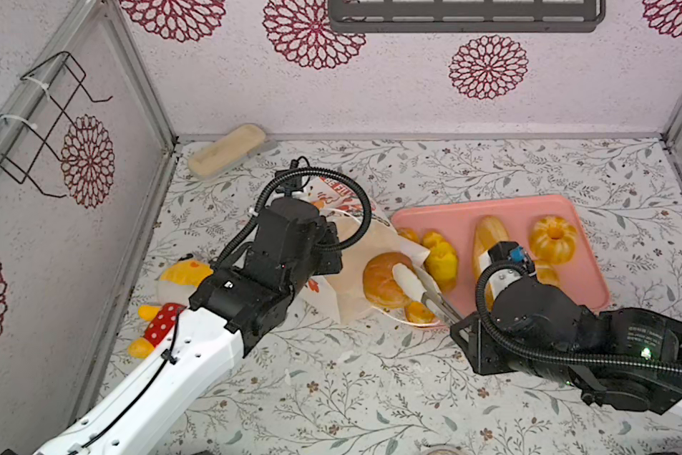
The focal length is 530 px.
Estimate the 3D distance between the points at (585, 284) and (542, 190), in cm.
24.1
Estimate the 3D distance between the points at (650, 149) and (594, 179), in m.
0.178
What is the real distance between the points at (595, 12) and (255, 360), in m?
0.847
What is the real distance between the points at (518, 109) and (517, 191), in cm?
21.0
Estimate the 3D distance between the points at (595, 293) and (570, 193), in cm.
24.1
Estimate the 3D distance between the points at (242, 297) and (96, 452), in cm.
17.8
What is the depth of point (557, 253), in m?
1.007
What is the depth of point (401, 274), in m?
0.810
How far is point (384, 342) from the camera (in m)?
0.929
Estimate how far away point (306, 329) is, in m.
0.946
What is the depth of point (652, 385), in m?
0.445
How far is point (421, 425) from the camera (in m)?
0.837
